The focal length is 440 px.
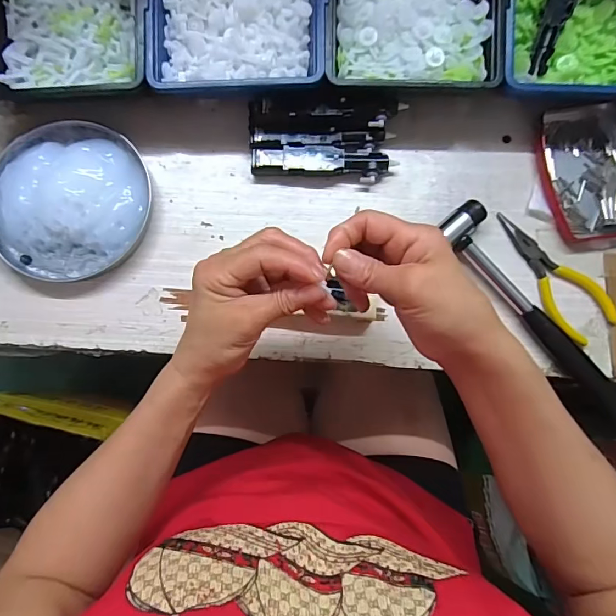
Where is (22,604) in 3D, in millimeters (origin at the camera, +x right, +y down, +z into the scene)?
(-171, 177, 255)

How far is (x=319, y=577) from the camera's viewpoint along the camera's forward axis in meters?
0.25

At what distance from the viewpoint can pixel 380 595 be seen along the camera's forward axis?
0.764 ft

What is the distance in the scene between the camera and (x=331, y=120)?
1.262 feet

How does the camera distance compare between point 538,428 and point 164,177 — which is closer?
point 538,428

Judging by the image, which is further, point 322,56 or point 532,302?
point 532,302

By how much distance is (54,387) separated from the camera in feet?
3.33

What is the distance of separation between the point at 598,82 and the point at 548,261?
15.1 cm

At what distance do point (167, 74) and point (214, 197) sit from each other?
107 millimetres

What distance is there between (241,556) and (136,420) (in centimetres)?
11.2

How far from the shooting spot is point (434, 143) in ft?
1.41

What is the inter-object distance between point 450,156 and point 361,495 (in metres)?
0.31

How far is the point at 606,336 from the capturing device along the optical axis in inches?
15.78

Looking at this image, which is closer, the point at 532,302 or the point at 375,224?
the point at 375,224

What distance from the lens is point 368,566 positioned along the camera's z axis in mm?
251

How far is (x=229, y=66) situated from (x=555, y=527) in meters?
0.41

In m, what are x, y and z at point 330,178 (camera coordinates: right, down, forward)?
(0.019, -0.119, 0.404)

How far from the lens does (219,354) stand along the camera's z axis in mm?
271

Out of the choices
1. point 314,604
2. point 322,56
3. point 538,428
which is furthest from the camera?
point 322,56

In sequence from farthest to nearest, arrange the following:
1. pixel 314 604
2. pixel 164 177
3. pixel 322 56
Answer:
1. pixel 164 177
2. pixel 322 56
3. pixel 314 604

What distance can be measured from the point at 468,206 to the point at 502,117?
10.1 centimetres

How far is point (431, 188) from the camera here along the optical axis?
16.13 inches

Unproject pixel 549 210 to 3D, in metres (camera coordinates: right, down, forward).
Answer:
(0.211, -0.087, 0.408)
